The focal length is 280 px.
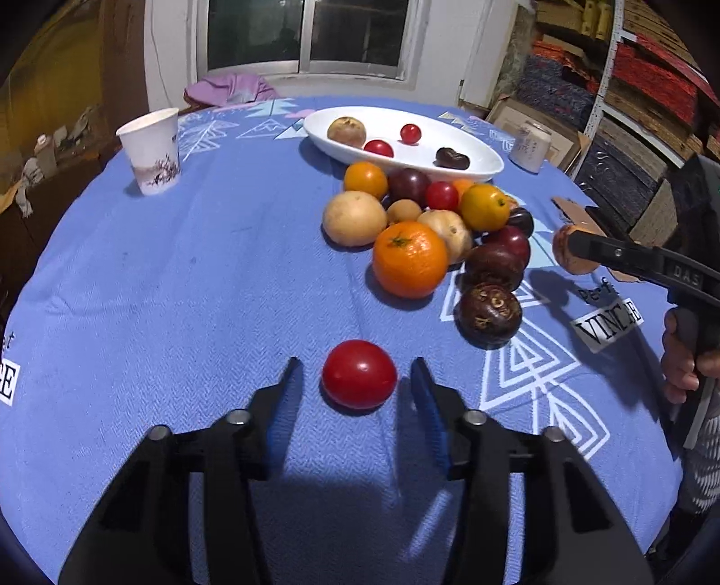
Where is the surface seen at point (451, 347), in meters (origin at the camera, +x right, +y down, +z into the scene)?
(0.056, 0.030, 0.153)

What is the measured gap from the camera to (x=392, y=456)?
10.9 centimetres

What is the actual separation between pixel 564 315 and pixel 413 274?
14.5cm

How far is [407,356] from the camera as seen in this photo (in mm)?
147

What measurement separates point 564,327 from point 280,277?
0.215 m

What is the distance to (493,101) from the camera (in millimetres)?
1207

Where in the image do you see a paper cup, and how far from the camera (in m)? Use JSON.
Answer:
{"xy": [150, 150], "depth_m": 0.190}

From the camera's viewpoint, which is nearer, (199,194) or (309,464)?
(309,464)

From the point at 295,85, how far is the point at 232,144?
1.131m

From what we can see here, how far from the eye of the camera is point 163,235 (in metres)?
0.184

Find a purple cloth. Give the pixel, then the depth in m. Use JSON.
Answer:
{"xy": [233, 87], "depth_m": 0.774}

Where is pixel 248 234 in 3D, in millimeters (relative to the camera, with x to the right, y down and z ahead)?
(-82, -47, 195)

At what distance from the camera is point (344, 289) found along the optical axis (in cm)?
17.1

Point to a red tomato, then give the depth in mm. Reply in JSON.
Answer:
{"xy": [359, 374], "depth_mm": 110}

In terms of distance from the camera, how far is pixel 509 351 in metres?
0.154

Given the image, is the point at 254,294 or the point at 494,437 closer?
the point at 494,437

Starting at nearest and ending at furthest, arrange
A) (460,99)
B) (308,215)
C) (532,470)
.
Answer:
1. (532,470)
2. (308,215)
3. (460,99)

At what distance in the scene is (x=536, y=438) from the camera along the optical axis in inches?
2.47

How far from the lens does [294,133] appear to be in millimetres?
348

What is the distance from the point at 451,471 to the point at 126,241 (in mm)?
267
